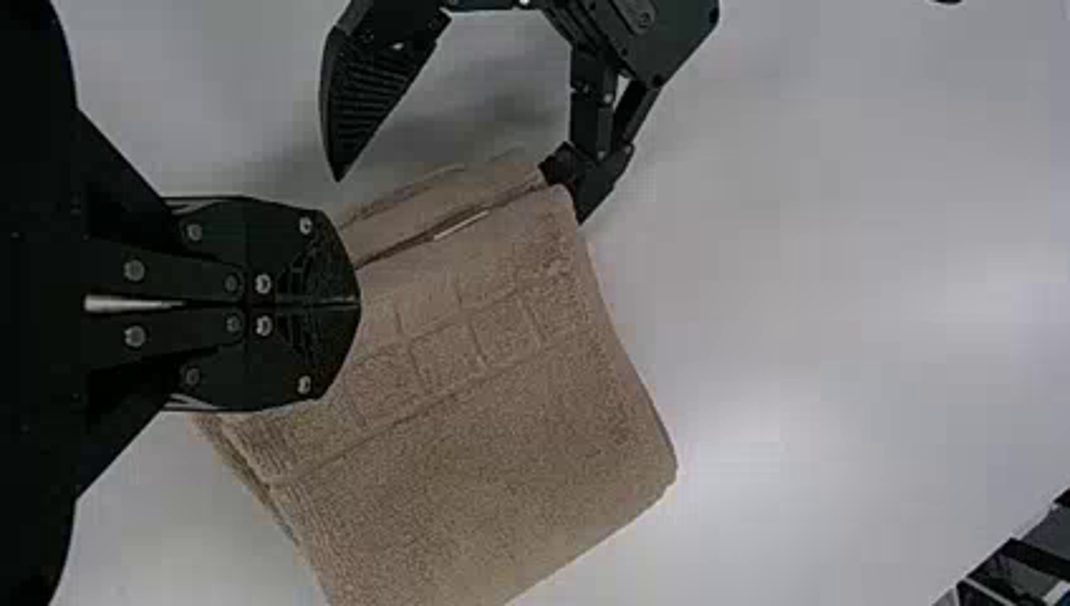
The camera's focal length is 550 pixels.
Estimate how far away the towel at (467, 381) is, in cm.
24.3
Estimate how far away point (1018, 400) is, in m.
0.504
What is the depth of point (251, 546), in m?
0.252
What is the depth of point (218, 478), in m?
0.244
